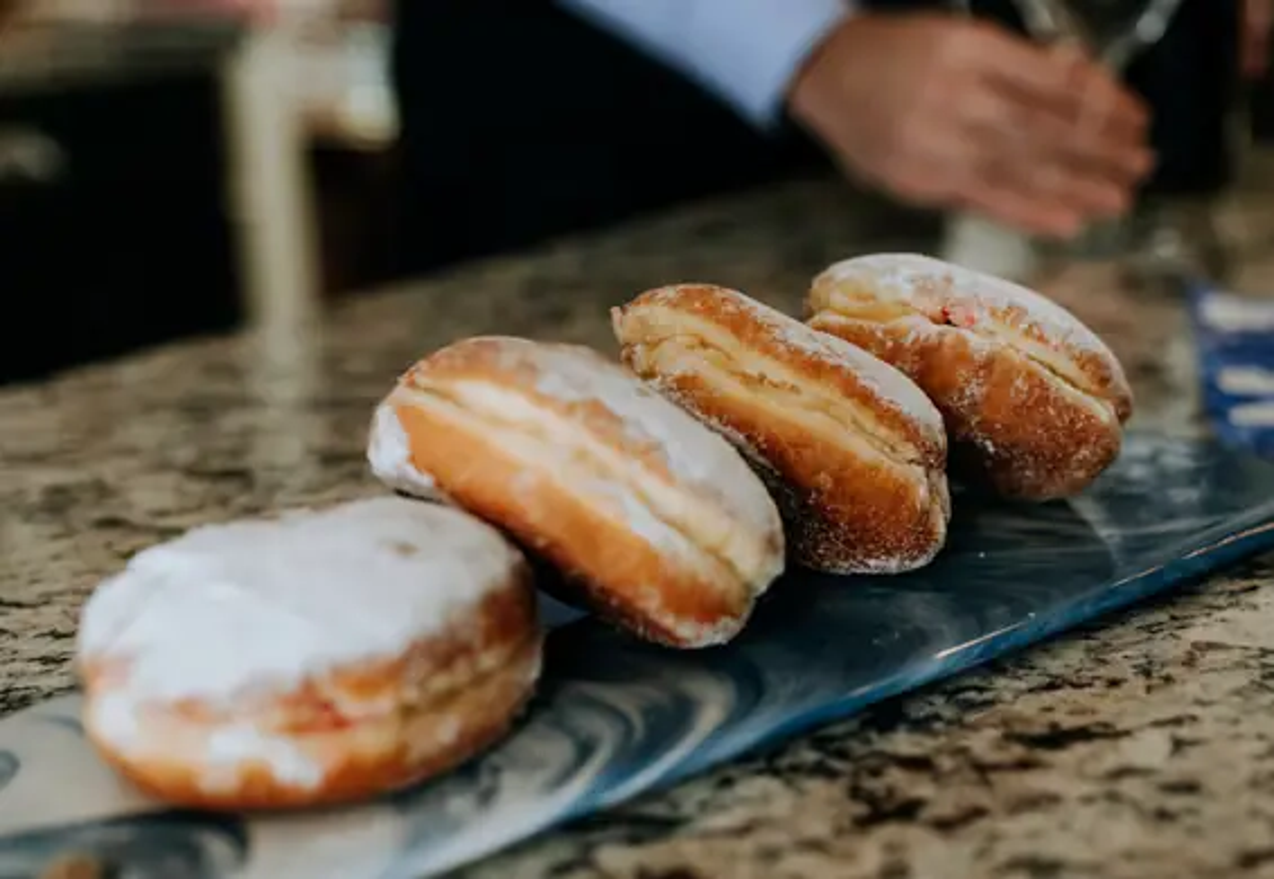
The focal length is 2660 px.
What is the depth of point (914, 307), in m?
0.655
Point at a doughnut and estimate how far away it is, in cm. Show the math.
Location: (307, 654)
Edges: (86, 695), (533, 614)
Span in the image = √((533 − 86)² + (695 − 614)²) = 454 px
Real span ≈ 8.8 cm
Distance from the camera = focal length × real span / span in the image = 2660 × 8.8 / 454 = 51.6 cm
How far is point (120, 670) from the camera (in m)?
0.516
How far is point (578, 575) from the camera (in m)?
0.565
